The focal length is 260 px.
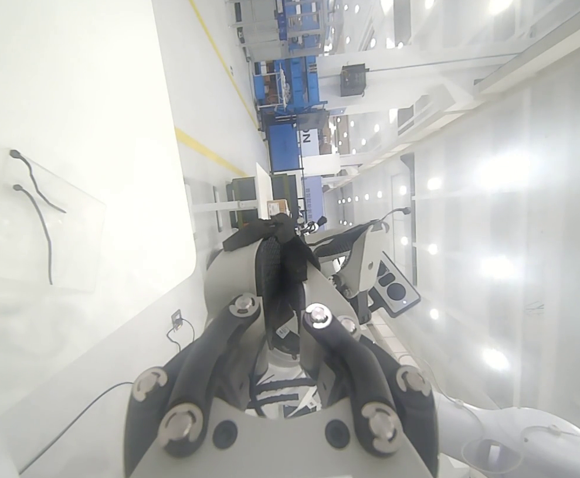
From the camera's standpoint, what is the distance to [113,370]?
113.9 centimetres

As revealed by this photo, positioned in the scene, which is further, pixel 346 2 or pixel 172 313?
pixel 346 2

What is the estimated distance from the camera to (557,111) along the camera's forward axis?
3.54 meters

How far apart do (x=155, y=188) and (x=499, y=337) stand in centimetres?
534.2

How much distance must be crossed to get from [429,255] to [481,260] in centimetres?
114.0

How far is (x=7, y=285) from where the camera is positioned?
0.21 meters

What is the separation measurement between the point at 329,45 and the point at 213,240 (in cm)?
502.7

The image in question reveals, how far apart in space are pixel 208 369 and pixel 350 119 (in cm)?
754.3

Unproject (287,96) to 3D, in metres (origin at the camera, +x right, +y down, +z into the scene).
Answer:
(-0.059, -2.932, 5.529)

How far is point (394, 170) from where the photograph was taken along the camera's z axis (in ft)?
21.84

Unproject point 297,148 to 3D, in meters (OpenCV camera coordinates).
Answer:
(0.166, -2.101, 6.176)

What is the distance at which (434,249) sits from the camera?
17.707 ft

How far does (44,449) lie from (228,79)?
12.903ft

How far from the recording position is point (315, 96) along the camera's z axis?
5483 millimetres

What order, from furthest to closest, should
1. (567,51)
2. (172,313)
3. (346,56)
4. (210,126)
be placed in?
(346,56)
(567,51)
(210,126)
(172,313)

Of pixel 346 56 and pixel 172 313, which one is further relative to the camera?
pixel 346 56

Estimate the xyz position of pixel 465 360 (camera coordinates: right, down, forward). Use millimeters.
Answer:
(3146, 2183, 4616)

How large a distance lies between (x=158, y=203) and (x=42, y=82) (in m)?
0.22

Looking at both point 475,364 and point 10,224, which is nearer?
point 10,224

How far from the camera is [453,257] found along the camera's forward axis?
16.252 feet

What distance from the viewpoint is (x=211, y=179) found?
2.63 m

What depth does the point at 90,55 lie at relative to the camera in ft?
1.09

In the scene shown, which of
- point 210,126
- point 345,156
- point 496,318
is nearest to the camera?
point 210,126
